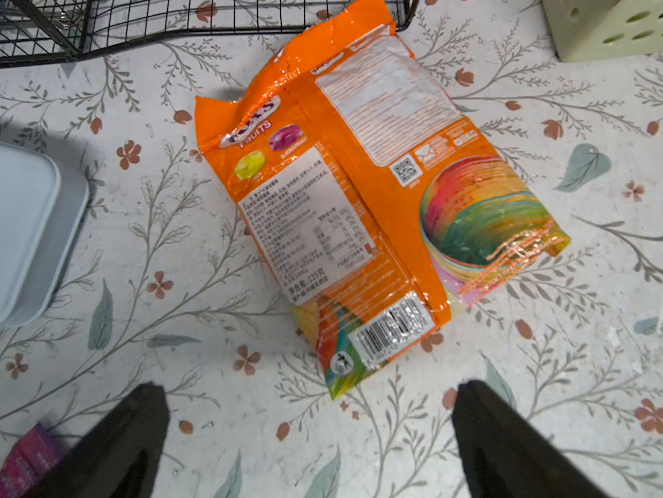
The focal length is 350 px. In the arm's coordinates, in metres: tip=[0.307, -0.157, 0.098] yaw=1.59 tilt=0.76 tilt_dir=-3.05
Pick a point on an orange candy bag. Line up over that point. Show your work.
Orange candy bag: at (385, 205)
Spot straight below the gripper: (317, 362)
Error right in the image ≈ 0.034 m
Error up in the image ≈ 0.065 m
Image right, in the arm's axes = (cos(yaw), sin(yaw)) = (cos(1.59), sin(1.59)) = (-0.019, 1.000)
Image up, in the arm's axes = (-sin(yaw), cos(yaw)) = (-1.000, -0.019)
Move = error right * image right + error up * image up = 0.034 * (-0.019, 1.000) + 0.065 * (-1.000, -0.019) = (-0.066, 0.033) m
New position = tip + move = (0.307, -0.157) + (-0.066, 0.033) = (0.241, -0.124) m
Distance to move = sqrt((-0.066)^2 + 0.033^2) = 0.074 m
Lined up to begin with (within 0.02 m)? 0.074 >= 0.02, so no
